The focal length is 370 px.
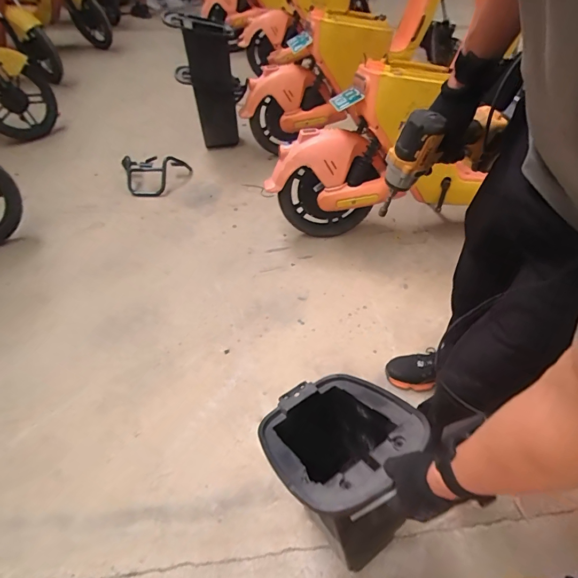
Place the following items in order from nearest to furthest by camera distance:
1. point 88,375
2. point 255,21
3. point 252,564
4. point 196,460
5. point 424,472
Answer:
point 424,472 → point 252,564 → point 196,460 → point 88,375 → point 255,21

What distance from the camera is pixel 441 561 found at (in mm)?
831

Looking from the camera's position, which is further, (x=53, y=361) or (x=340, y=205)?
(x=340, y=205)

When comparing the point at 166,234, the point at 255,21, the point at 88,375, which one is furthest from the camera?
the point at 255,21

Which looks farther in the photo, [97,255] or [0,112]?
[0,112]

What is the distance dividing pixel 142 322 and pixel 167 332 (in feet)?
0.326

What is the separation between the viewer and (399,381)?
109.0 cm

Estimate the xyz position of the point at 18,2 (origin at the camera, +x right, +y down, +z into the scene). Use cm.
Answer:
(-130.6, -138.0, 180.5)

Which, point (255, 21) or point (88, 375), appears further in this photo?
point (255, 21)

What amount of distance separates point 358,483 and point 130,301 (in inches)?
40.77

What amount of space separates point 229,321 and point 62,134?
141.2cm

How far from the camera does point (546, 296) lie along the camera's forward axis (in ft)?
1.401

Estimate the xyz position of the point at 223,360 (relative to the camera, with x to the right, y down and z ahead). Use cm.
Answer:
(-20.3, 22.3, 116.1)

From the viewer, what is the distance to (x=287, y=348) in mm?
1207

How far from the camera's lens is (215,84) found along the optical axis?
1.688 metres

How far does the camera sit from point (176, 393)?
108.8 cm

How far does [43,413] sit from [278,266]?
87.6cm

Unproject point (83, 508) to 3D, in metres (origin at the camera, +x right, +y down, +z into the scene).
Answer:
(-0.484, 0.515, 0.879)

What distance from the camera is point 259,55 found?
2.310 meters

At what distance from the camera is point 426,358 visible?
107.9 centimetres

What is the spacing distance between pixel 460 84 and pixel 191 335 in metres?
0.992

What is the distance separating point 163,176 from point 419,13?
1.808 metres

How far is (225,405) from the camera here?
1.070m
